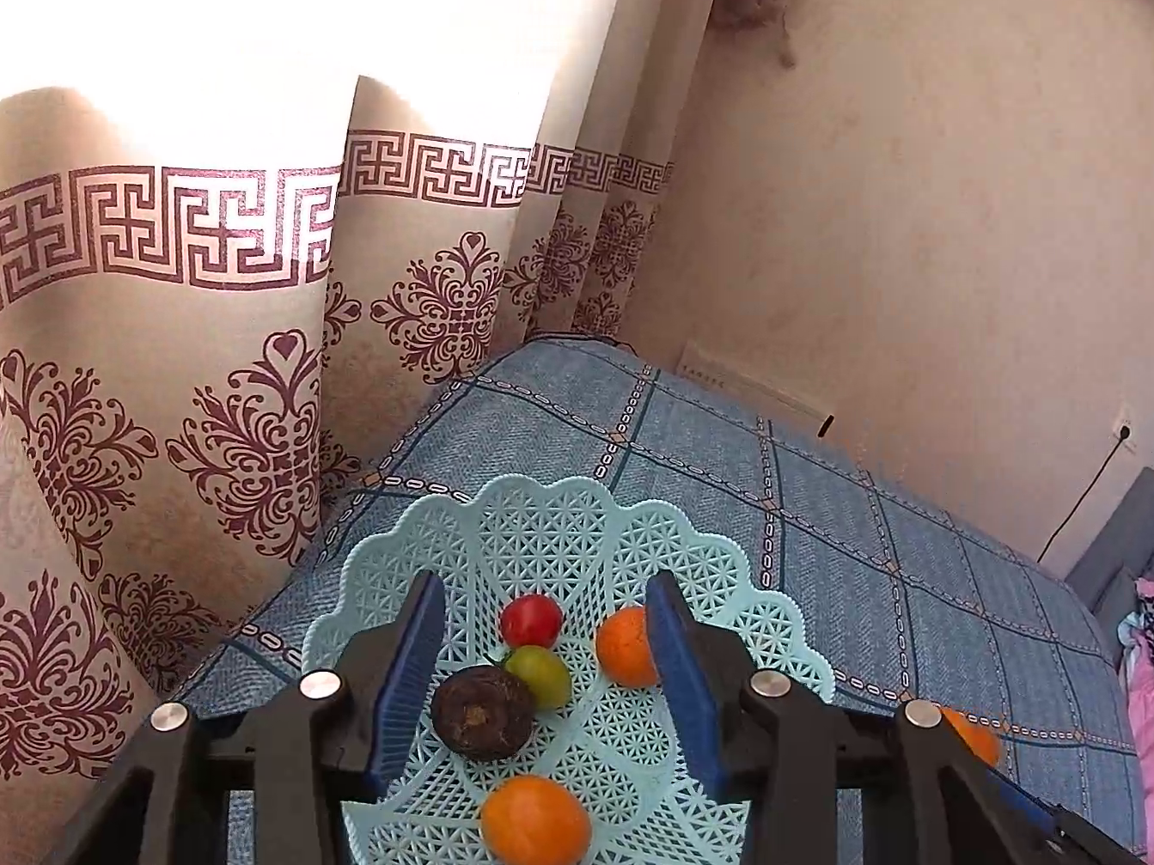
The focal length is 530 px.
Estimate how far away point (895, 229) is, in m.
0.92
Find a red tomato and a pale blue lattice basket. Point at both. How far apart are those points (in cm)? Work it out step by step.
Red tomato: at (532, 620), depth ≈ 22.8 cm
Pale blue lattice basket: at (719, 569), depth ≈ 25.7 cm
Gap in the image plane ≈ 9.7 cm
Depth gap = 25.7 - 22.8 = 2.9 cm
Total distance = √(gap in the image plane² + depth gap²) = √(9.7² + 2.9²) = 10.1 cm
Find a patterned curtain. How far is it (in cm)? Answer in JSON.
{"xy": [118, 405], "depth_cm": 20.8}
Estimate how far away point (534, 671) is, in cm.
20.7
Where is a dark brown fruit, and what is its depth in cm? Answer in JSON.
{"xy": [483, 712], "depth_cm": 18.6}
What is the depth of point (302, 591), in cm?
24.2
